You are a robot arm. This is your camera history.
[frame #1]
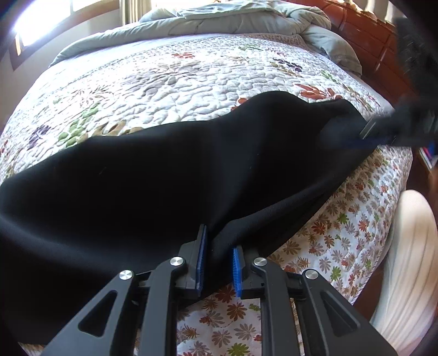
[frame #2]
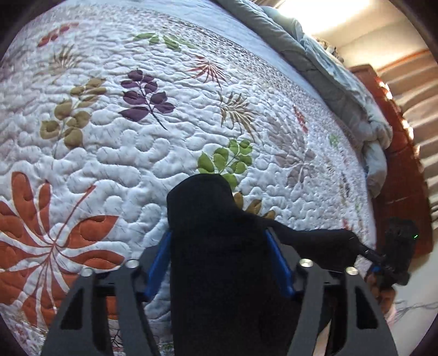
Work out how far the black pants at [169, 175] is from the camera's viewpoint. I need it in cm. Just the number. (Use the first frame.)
12.4
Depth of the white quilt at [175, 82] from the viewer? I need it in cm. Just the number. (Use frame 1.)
22.5
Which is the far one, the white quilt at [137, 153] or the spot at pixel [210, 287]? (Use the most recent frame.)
white quilt at [137, 153]
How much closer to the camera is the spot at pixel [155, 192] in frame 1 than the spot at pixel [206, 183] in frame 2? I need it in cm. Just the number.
2.3
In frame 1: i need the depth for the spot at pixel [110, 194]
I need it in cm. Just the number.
11.3
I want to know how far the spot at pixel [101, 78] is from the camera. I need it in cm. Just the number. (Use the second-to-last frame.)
27.6
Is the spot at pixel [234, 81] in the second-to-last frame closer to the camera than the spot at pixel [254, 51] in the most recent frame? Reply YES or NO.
YES.
